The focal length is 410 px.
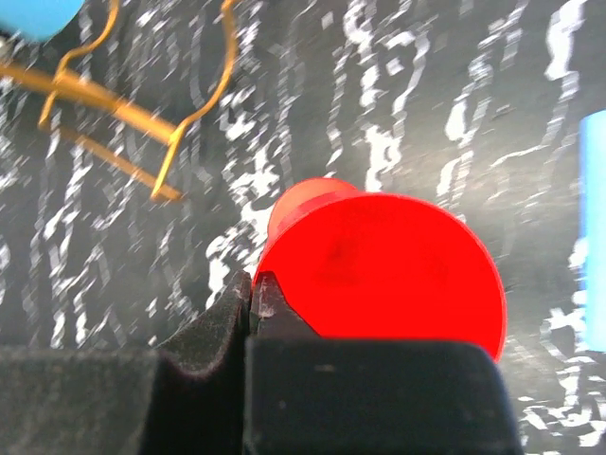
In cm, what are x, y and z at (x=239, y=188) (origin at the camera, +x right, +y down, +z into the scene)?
(-5.8, -3.6, 37.0)

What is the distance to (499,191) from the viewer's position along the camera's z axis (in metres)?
0.306

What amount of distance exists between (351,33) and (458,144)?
0.403 feet

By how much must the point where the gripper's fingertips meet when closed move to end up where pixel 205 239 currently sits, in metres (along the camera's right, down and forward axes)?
(-0.074, -0.008, 0.234)

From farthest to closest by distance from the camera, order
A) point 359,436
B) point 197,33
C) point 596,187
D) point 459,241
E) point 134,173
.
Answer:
point 134,173
point 197,33
point 596,187
point 459,241
point 359,436

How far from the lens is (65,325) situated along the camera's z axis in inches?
17.51

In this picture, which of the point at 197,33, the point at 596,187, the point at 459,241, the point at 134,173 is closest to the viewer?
the point at 459,241

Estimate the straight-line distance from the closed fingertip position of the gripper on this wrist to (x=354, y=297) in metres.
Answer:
0.061

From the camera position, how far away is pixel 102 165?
417mm

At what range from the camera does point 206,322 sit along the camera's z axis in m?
0.094

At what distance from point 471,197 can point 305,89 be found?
0.518ft

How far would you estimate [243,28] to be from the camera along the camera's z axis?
36.1cm

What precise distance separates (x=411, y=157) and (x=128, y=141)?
0.902ft

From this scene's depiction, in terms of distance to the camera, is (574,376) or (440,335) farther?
(574,376)

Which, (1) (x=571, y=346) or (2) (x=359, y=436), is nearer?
(2) (x=359, y=436)

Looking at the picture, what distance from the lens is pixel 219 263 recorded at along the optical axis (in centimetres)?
38.0

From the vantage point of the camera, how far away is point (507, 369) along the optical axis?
1.015 feet

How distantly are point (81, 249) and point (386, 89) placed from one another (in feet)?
1.148

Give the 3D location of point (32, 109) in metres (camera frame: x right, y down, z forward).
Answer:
(-0.307, -0.134, 0.444)

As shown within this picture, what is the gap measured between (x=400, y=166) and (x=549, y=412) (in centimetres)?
20.8

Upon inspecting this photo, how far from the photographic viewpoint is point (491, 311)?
0.525 feet

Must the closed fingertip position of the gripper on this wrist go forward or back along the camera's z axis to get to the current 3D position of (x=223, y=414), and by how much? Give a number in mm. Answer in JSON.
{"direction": "back", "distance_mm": 92}

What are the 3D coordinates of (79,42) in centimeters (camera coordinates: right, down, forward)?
(-23.8, -19.7, 41.9)

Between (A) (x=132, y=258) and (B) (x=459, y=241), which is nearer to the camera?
(B) (x=459, y=241)

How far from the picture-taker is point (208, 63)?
374 mm

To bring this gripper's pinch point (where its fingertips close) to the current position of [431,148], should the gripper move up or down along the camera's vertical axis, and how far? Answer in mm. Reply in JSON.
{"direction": "up", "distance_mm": 79}

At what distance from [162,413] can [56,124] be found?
19.37 inches
